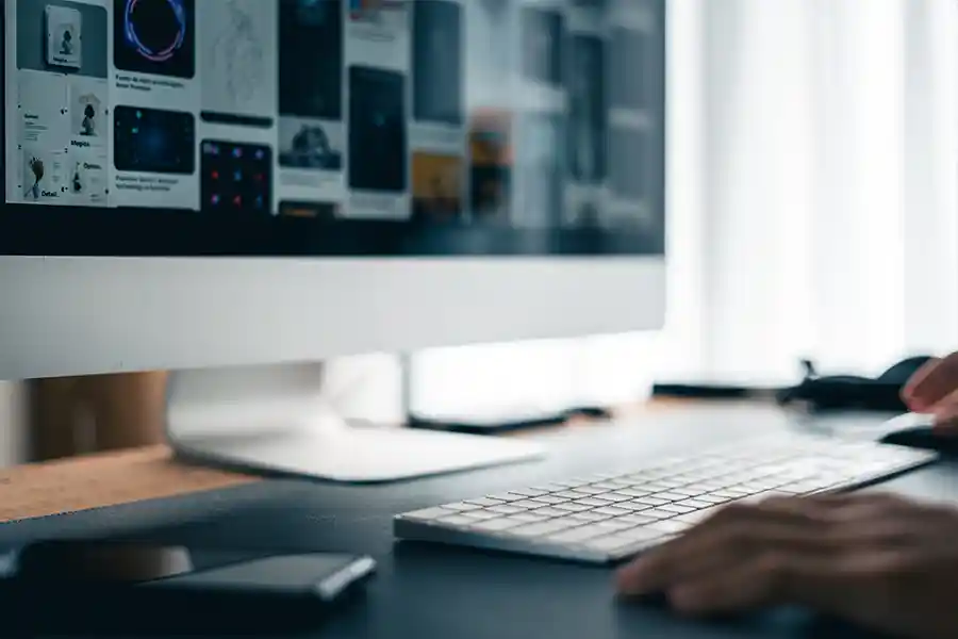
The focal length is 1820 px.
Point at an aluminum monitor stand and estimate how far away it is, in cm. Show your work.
Position in the image: (310, 431)
Endpoints: (166, 406), (540, 457)
Apparent size = √((540 − 166)² + (457 − 406)²) = 377 px
Actual size ≈ 22.7 cm
Distance from the camera = focal length × actual size ÷ apparent size = 1820 × 22.7 ÷ 377 = 109.6 cm
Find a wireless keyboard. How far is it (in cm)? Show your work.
Position in the image: (654, 497)
Endpoints: (398, 536), (935, 455)
Apparent size = √((935 − 398)² + (536 − 455)²) = 543 px
Actual size ≈ 26.1 cm
Distance from the camera = focal length × actual size ÷ apparent size = 1820 × 26.1 ÷ 543 = 87.5 cm
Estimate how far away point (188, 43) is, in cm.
97.4
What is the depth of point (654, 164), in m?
1.34
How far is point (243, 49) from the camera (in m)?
1.00
